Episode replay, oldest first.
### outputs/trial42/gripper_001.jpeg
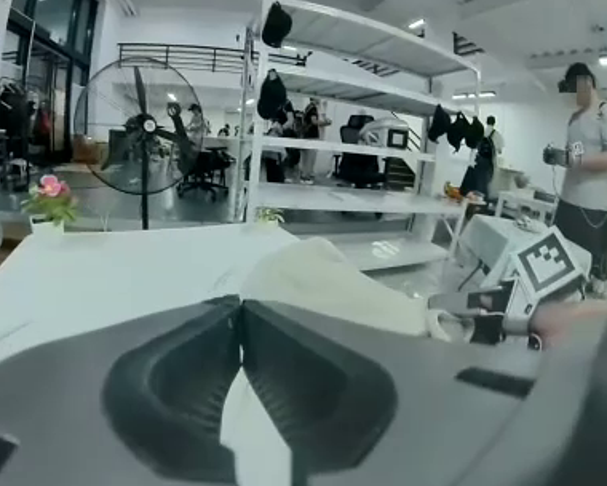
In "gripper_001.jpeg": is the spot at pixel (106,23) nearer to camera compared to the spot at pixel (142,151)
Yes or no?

No

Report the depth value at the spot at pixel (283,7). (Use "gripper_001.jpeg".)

0.98 m

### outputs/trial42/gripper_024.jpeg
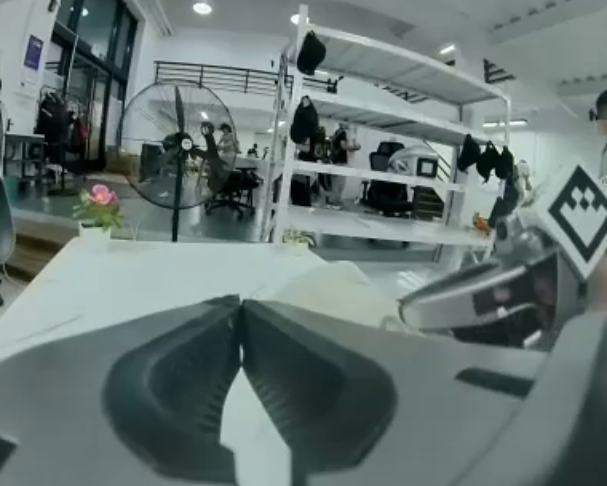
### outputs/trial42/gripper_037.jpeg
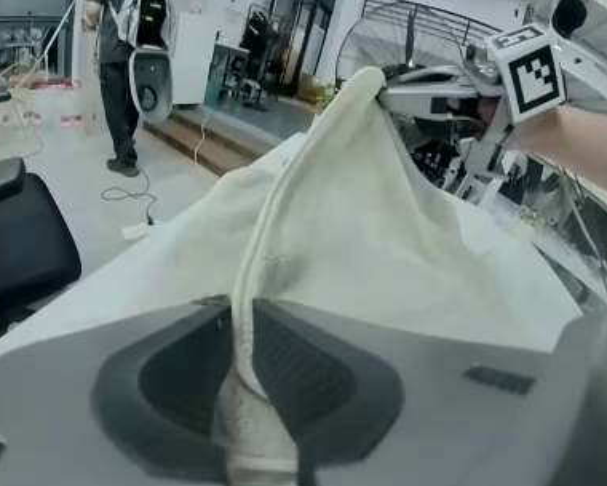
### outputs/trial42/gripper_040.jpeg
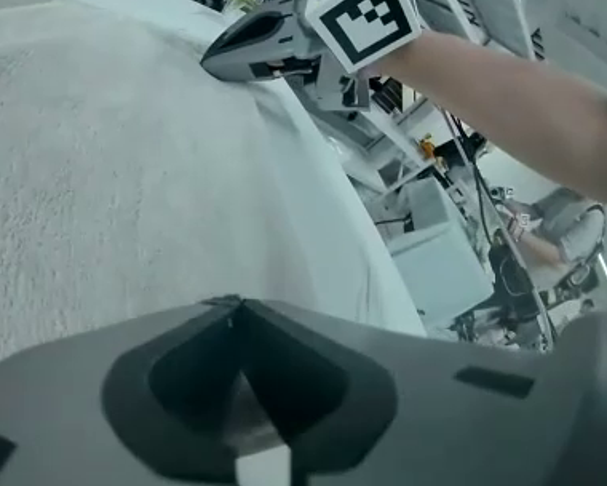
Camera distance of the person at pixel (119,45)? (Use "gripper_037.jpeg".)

0.78 m

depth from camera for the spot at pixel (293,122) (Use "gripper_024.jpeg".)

1.22 m

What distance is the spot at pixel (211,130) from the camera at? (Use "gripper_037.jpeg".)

1.99 m

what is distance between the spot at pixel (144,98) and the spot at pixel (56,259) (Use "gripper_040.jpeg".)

0.12 m

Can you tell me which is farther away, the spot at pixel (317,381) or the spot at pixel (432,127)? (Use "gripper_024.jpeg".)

The spot at pixel (432,127)

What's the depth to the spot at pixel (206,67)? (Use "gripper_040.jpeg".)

0.18 m

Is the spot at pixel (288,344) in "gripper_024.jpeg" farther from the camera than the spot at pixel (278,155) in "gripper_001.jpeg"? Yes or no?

No

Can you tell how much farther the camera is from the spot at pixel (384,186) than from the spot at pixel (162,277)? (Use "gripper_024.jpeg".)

2.39 m

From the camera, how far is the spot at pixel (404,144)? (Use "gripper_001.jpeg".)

1.82 m

